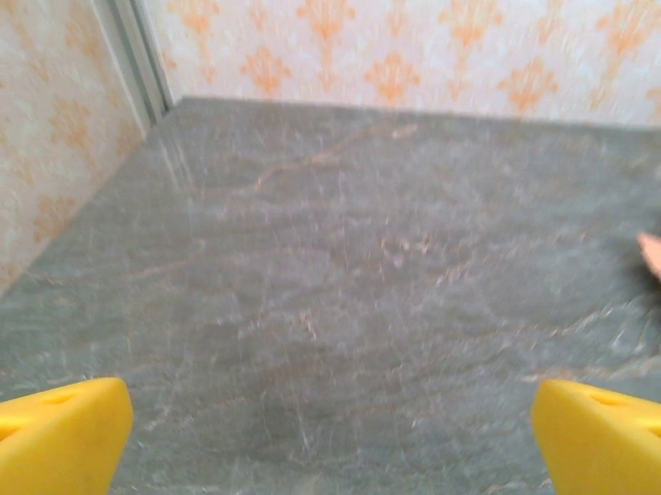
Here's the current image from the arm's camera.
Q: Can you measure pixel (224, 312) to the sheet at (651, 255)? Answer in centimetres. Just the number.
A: 29.9
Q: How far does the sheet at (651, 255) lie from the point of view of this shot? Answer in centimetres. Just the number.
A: 28.1
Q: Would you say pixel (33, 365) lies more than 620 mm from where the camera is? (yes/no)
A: no
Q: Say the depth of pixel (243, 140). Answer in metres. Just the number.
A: 0.429
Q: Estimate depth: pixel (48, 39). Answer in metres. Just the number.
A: 0.355
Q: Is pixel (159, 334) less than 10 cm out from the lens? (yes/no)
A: no
